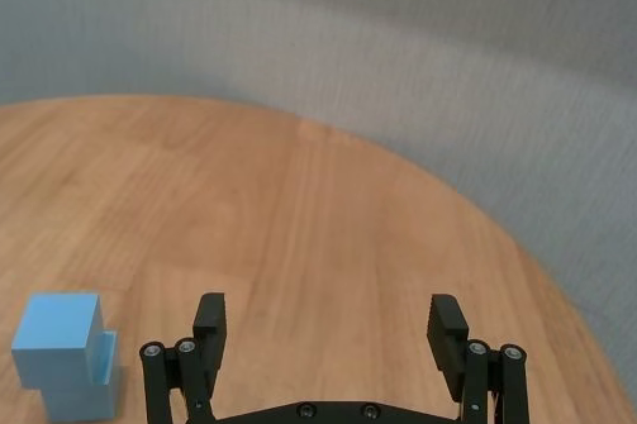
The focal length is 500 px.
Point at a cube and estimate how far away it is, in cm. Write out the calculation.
Location: (57, 341)
Edge pixels: (57, 294), (57, 389)
Size in pixels = 389 - 294 = 95 px
Actual size ≈ 4.2 cm
Depth = focal length * actual size / size in pixels = 500 * 4.2 / 95 = 22.1 cm
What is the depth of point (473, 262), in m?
0.375
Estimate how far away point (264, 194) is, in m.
0.412
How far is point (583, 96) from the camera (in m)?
0.416
